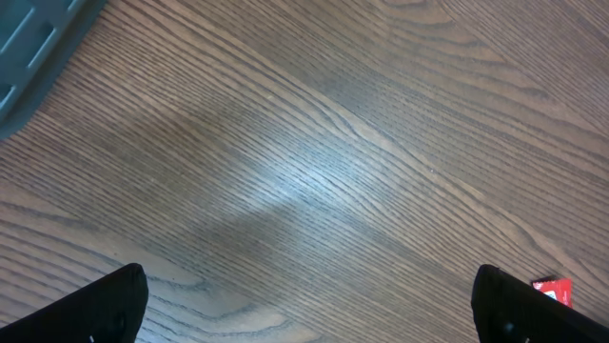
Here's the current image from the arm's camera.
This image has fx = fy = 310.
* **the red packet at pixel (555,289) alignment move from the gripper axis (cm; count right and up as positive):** [23.0, -14.8]
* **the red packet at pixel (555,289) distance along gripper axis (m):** 0.135
